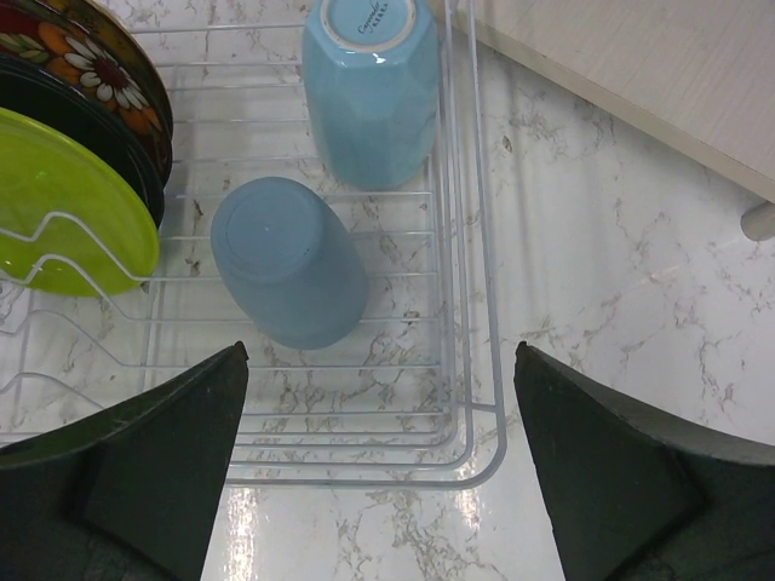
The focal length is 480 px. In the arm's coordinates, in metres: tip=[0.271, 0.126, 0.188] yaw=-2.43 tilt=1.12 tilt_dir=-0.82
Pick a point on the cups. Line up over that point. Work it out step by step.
Cups: pixel (292, 259)
Spot straight below the gripper: (398, 388)
Offset right in the picture ≈ -0.041 m
Offset up in the picture ≈ 0.047 m
Picture right, in the arm's axes = (cos(yaw), sin(yaw)) = (cos(-2.43), sin(-2.43)) = (-0.757, -0.653)
Picture up, in the arm's axes = (-sin(yaw), cos(yaw)) = (0.653, -0.757)
Move = offset right × picture right + offset up × picture up = -0.041 × (-0.757, -0.653) + 0.047 × (0.653, -0.757) = (0.062, -0.009) m
Target = tip + move = (0.271, 0.126) + (0.062, -0.009) = (0.333, 0.117) m
Distance to move = √(0.062² + (-0.009)²) = 0.063 m
Lined up already (within 0.02 m)? 0.063 ≥ 0.02, so no
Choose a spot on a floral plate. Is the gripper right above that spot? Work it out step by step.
Floral plate: pixel (85, 55)
Spot straight below the gripper: (398, 388)
Offset right in the picture ≈ -0.163 m
Offset up in the picture ≈ 0.169 m
Picture right, in the arm's axes = (cos(yaw), sin(yaw)) = (cos(-2.43), sin(-2.43)) = (-0.757, -0.653)
Picture up, in the arm's axes = (-sin(yaw), cos(yaw)) = (0.653, -0.757)
Move = offset right × picture right + offset up × picture up = -0.163 × (-0.757, -0.653) + 0.169 × (0.653, -0.757) = (0.234, -0.021) m
Target = tip + move = (0.271, 0.126) + (0.234, -0.021) = (0.505, 0.105) m
Distance to move = √(0.234² + (-0.021)²) = 0.235 m
Lined up (within 0.02 m)? 0.235 ≥ 0.02, so no
